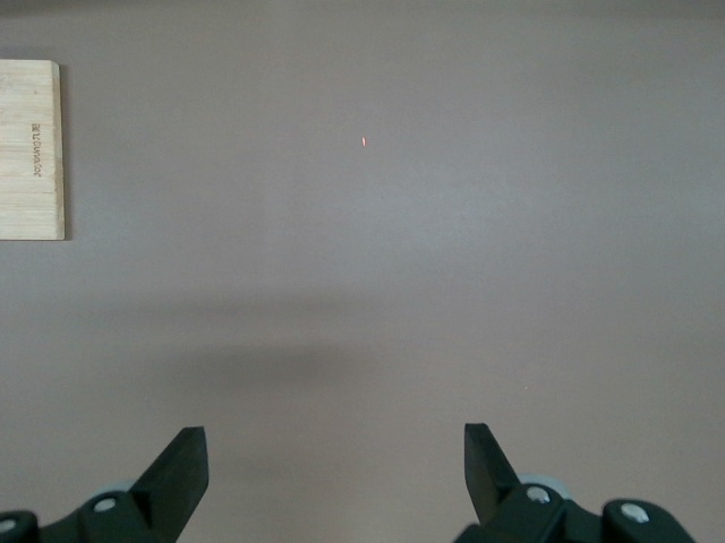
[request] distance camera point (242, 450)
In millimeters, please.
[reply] 633
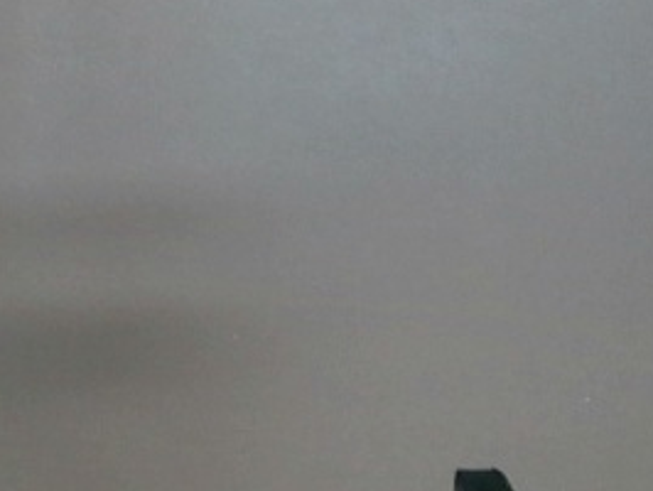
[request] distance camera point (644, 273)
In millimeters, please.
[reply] 647
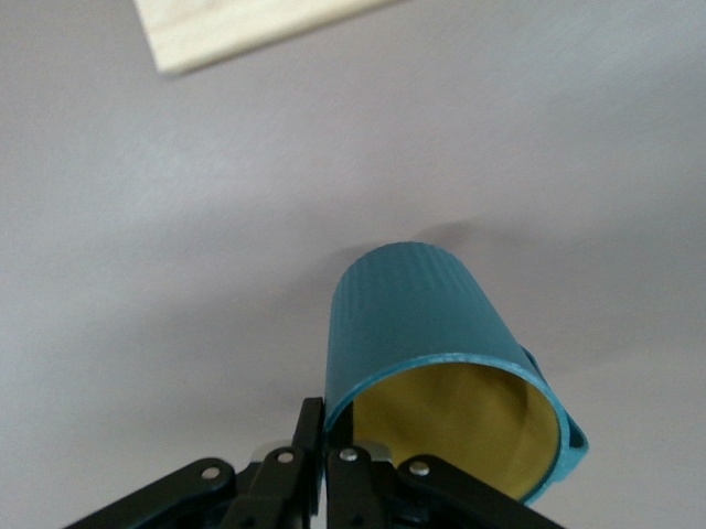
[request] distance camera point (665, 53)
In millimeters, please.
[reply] 206
